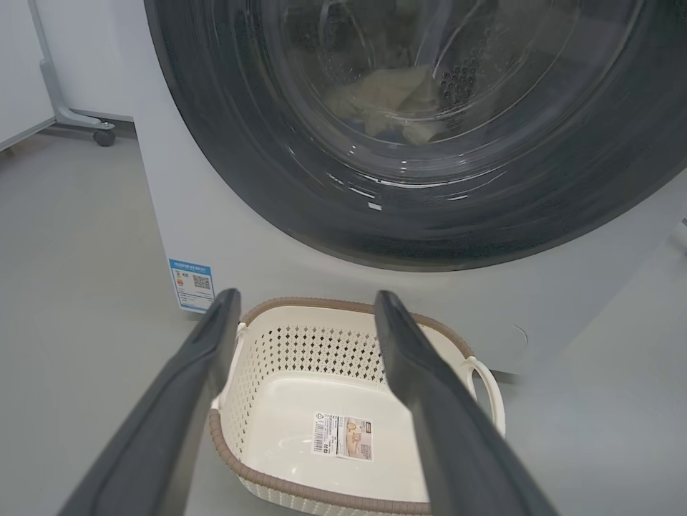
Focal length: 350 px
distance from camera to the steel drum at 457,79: 34 centimetres.
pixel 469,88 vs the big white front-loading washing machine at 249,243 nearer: Pixel 469,88.
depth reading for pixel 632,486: 49 centimetres.
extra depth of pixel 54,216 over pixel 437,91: 40 centimetres.
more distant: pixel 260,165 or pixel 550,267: Pixel 550,267.
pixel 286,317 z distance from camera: 47 centimetres.
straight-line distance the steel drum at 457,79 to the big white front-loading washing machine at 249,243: 30 centimetres.
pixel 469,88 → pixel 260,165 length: 22 centimetres.
